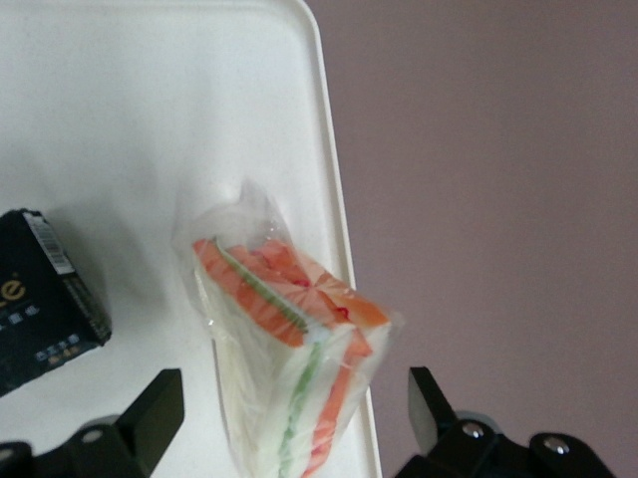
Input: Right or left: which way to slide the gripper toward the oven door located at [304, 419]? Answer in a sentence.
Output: I can't find the oven door in this picture.
Input: Is a small black box in the frame? Reply YES or NO.
Output: YES
